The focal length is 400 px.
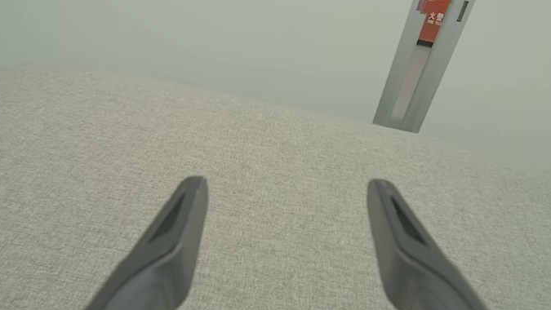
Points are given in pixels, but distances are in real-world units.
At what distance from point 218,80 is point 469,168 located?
51.1 centimetres

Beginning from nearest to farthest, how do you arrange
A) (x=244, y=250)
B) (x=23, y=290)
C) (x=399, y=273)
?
1. (x=399, y=273)
2. (x=23, y=290)
3. (x=244, y=250)

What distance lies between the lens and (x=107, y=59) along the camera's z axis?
77.7cm

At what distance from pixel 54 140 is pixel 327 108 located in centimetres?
55.3

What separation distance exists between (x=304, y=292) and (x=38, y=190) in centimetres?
19.8

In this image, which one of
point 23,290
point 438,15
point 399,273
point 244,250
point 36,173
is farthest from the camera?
point 438,15

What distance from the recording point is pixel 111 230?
0.256 m

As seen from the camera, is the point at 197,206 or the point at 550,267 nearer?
the point at 197,206

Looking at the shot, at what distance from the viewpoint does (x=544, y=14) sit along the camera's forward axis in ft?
2.222

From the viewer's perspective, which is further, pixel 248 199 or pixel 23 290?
pixel 248 199

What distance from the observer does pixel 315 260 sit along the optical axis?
263mm

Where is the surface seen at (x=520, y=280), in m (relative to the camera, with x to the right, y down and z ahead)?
(0.176, 0.090, 0.278)

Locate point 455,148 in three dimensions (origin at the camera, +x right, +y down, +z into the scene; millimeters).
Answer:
(214, -8, 469)

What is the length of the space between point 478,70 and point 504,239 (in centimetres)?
51.2

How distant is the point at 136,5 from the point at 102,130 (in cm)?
45.8

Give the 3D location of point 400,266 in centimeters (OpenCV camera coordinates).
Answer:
(2.5, 2.3, 7.9)

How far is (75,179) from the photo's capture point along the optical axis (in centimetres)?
29.3

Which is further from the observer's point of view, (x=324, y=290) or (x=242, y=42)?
(x=242, y=42)

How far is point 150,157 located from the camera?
0.330m

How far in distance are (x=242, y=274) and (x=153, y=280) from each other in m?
0.177

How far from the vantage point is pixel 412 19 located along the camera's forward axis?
70.4cm

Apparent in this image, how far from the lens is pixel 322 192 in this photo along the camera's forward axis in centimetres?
32.7

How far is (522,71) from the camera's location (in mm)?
728
